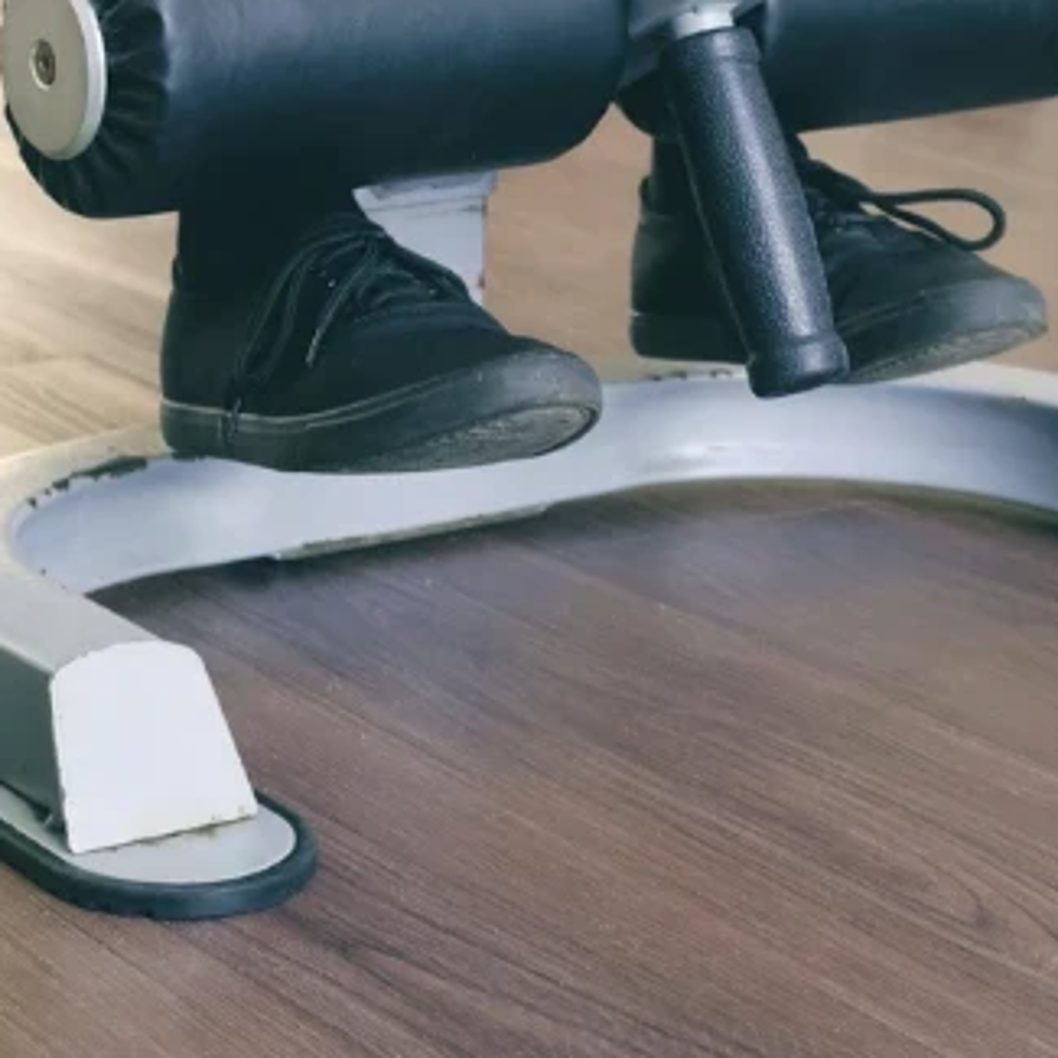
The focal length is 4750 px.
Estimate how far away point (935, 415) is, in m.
1.926
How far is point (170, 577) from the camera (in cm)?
182.3
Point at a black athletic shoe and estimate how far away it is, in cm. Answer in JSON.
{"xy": [362, 366], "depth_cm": 160.0}
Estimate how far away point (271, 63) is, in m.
1.525
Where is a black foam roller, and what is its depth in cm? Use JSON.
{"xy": [330, 30], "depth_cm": 153.6}
